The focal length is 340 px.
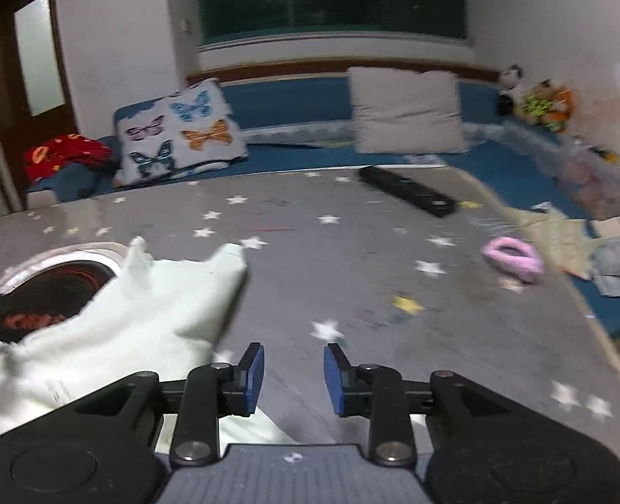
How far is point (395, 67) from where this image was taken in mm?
2023

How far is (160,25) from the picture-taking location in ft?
4.984

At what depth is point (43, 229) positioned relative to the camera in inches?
18.79

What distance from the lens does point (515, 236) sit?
1.201 feet

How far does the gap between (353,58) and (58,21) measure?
202.3 cm

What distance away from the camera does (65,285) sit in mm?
344

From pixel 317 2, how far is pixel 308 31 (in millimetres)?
256

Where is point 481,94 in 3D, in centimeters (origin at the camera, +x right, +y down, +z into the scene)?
(97.2, -89.1, 160.6)

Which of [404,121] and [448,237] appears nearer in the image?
[448,237]

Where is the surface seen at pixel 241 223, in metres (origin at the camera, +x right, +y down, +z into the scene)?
(-0.085, -0.036, 0.420)

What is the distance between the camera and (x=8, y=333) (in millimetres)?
271

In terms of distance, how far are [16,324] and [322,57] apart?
7.706ft

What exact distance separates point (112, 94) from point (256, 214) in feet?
6.425

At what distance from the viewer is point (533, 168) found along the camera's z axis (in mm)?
1346

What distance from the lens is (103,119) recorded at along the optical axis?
179.1 cm

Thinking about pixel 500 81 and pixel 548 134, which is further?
pixel 500 81

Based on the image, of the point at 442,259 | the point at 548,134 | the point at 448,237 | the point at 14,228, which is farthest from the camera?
the point at 548,134

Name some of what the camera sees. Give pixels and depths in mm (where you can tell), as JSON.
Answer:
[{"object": "butterfly pillow", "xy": [183, 134], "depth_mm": 1492}, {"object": "black bar", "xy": [407, 191], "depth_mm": 442}, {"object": "beige pillow", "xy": [407, 110], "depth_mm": 1568}, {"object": "shirt", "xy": [145, 317]}]
